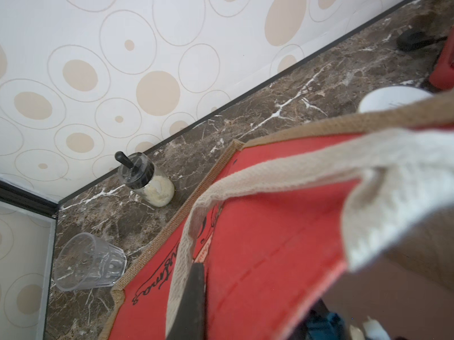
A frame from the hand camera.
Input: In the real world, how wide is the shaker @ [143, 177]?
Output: 5.9cm.
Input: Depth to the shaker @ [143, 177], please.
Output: 33.5cm.
